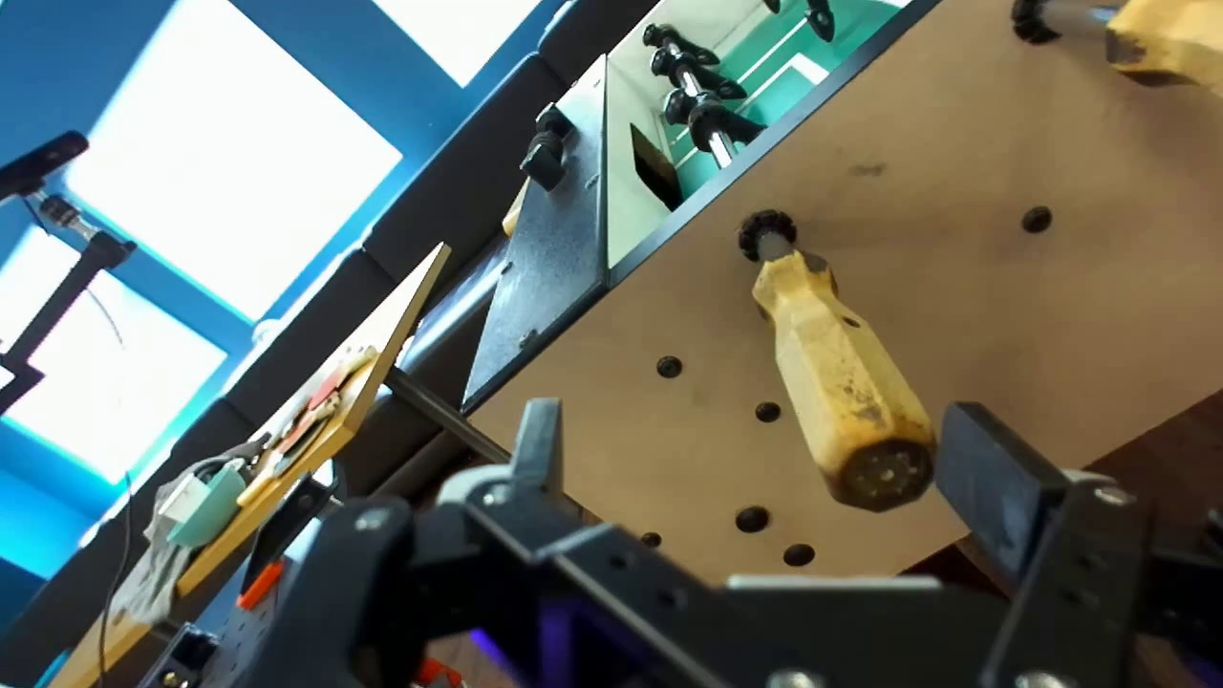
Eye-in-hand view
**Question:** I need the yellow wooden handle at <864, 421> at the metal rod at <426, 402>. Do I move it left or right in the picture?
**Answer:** left

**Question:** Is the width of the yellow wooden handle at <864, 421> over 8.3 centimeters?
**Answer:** no

